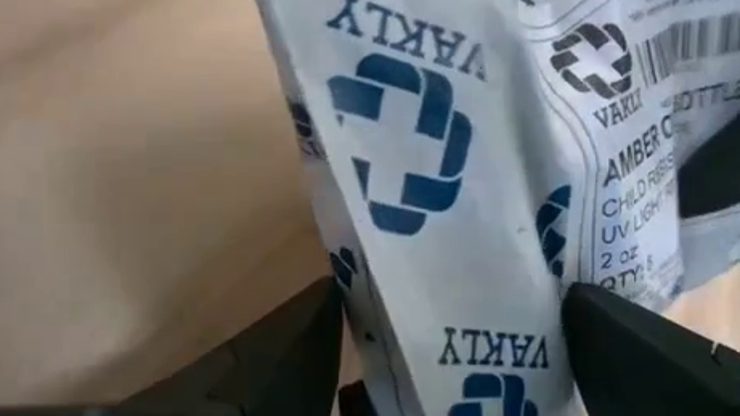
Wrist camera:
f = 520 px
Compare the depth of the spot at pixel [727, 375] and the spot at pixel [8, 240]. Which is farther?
The spot at pixel [8, 240].
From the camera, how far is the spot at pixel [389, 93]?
~7.9 cm.
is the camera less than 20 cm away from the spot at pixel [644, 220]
Yes.
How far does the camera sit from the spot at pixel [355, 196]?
~8.2 cm.
